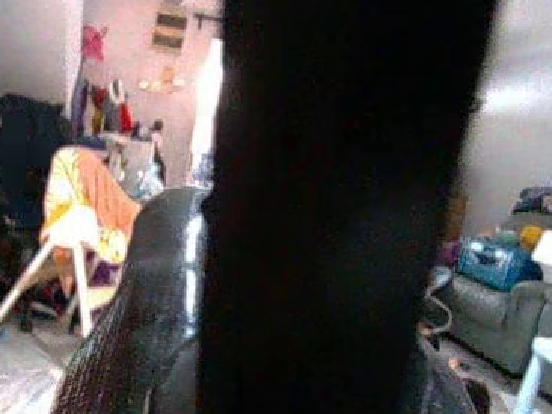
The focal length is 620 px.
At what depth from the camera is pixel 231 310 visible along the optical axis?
0.057 metres

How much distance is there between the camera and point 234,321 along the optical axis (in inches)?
2.25

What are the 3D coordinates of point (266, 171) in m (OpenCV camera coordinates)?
(-0.001, -0.003, 0.055)

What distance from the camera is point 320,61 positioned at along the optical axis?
0.176 feet

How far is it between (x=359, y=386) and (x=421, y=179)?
0.064ft

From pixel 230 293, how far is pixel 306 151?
1.5 centimetres

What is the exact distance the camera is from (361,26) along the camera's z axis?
5.3 cm

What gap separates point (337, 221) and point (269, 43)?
0.017 meters

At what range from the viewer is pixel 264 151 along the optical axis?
2.16 inches

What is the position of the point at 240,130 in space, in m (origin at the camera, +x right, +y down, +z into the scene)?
(-0.003, -0.007, 0.055)

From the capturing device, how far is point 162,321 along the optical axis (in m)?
0.074

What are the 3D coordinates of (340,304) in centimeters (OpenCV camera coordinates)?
(0.6, 0.9, 5.7)

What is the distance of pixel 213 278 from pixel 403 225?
18 mm

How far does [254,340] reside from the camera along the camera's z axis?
5.7 centimetres

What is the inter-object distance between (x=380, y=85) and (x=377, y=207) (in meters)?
0.011

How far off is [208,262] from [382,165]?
0.059 ft

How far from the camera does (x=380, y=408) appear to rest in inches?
2.28

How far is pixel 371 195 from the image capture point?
0.056m
